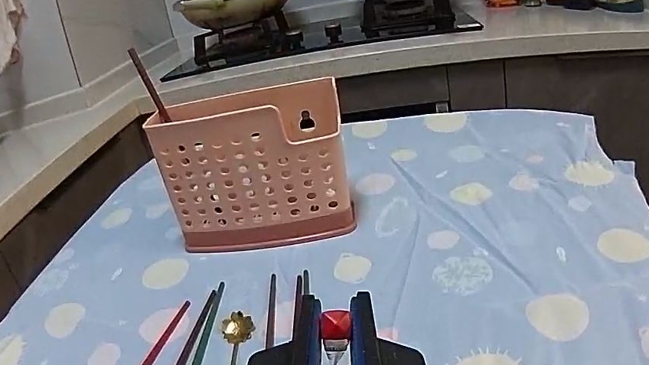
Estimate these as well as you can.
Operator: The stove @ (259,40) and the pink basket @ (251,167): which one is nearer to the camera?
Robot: Going with the pink basket.
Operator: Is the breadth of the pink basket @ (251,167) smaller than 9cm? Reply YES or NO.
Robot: NO
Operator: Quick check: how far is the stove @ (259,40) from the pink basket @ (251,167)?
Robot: 0.845m or so.
